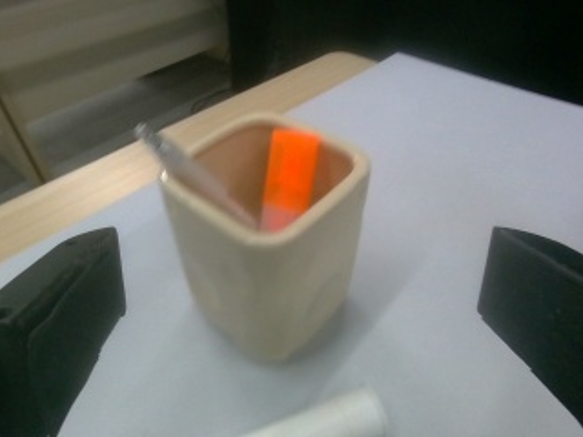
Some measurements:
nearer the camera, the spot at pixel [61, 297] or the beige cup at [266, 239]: the spot at pixel [61, 297]
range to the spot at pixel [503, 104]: 44.8 centimeters
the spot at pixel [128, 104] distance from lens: 179.9 centimeters
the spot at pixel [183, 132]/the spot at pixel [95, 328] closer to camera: the spot at pixel [95, 328]
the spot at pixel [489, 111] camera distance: 43.5 centimeters
